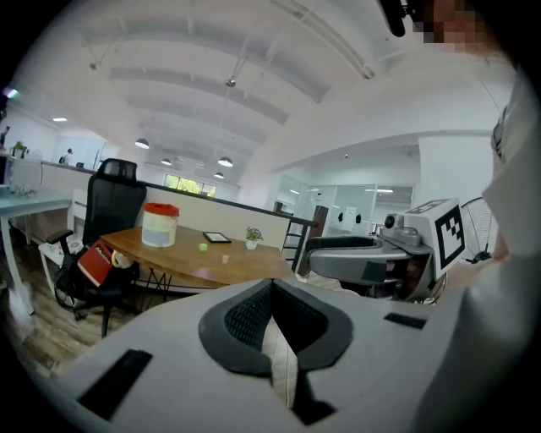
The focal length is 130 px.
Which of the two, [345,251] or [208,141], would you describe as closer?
[345,251]

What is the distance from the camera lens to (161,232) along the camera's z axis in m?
0.498

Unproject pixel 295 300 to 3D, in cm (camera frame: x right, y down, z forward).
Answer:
(1.5, 5.6, 7.3)

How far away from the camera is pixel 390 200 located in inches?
101.09

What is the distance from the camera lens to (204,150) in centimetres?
532.2

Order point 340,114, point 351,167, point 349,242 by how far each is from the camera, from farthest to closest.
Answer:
1. point 351,167
2. point 340,114
3. point 349,242

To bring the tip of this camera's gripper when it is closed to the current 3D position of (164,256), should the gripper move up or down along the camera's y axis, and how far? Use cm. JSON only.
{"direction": "down", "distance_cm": 12.6}

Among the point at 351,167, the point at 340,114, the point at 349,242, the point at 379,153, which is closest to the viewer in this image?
the point at 349,242

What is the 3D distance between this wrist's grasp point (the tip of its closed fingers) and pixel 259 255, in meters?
0.715

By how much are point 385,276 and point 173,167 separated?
24.649 ft

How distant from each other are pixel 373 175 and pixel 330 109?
196.9cm

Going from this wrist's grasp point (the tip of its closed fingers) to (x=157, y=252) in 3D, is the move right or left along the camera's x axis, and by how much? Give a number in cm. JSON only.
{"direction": "left", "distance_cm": 52.2}

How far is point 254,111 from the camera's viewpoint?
9.969ft

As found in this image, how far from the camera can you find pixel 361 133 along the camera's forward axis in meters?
1.314

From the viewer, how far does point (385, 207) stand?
267.4 cm

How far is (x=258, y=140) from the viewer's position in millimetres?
4368

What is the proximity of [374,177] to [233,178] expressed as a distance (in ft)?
19.045

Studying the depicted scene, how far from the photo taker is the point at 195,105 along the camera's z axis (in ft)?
9.014

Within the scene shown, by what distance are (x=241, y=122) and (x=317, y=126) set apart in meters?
2.637

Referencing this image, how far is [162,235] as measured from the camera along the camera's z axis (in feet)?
1.648

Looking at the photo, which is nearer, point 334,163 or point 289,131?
point 289,131

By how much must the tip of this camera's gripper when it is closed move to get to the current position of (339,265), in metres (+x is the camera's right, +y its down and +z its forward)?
(0.061, -0.002, 0.006)

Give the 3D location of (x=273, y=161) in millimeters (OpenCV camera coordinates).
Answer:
(45, -1556, 3559)

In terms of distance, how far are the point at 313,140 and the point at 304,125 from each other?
653 millimetres

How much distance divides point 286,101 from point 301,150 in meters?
1.507

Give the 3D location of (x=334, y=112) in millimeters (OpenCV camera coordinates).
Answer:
(1086, -1799, 1732)

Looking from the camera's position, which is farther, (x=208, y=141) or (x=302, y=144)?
(x=208, y=141)
